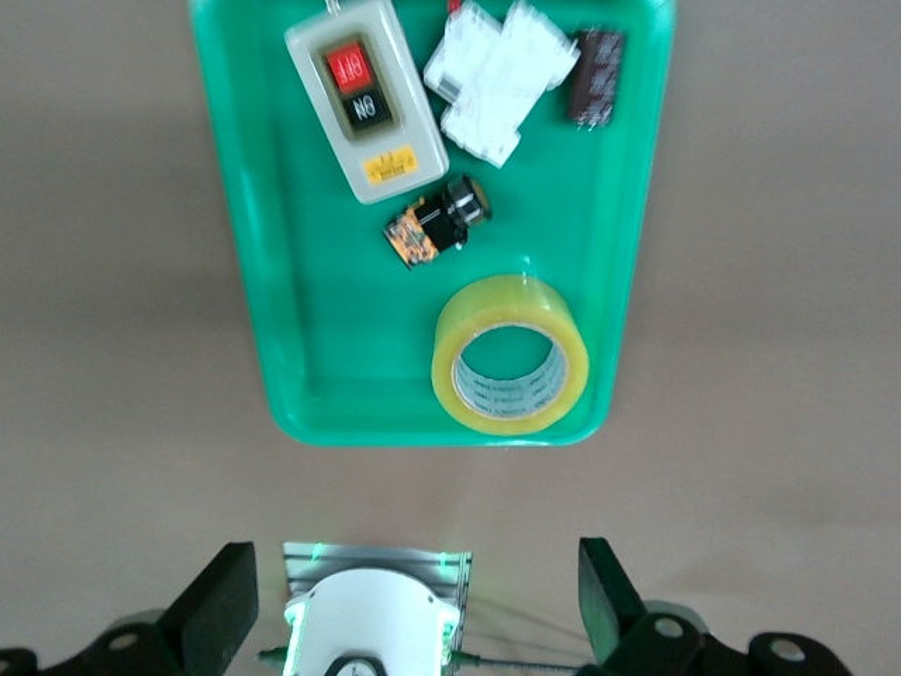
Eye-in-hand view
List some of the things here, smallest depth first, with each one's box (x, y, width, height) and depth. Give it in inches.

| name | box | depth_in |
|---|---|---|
| grey push button box | [286, 0, 163, 204] | 11.2 |
| dark brown electronic component | [567, 30, 58, 98] | 12.3 |
| yellow tape roll | [432, 275, 156, 160] | 16.1 |
| green plastic tray | [190, 0, 486, 445] | 16.6 |

